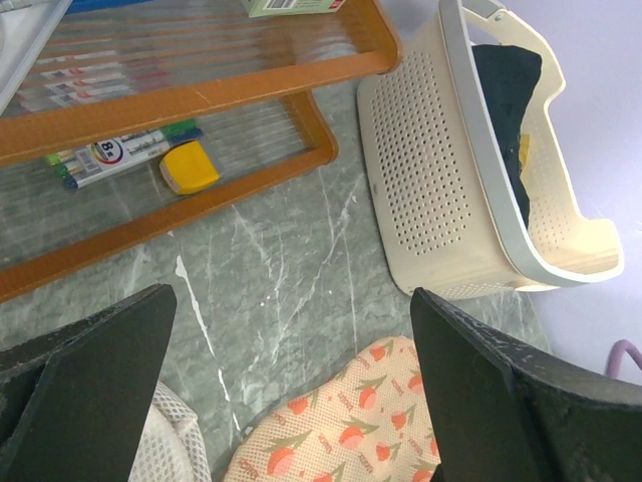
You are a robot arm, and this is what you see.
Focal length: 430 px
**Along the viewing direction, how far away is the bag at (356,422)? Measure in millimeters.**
~430 mm

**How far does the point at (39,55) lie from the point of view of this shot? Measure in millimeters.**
~233 mm

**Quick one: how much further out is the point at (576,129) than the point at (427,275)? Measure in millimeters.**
~204 mm

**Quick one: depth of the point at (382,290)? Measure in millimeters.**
~561 mm

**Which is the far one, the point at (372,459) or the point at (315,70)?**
the point at (372,459)

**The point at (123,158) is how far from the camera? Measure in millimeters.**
~373 mm

